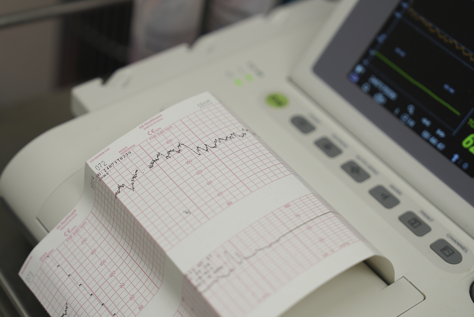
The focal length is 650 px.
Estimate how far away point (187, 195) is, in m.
0.291
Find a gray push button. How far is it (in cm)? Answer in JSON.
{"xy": [415, 223], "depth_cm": 33.1}
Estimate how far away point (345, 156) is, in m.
0.357
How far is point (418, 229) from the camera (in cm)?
32.9
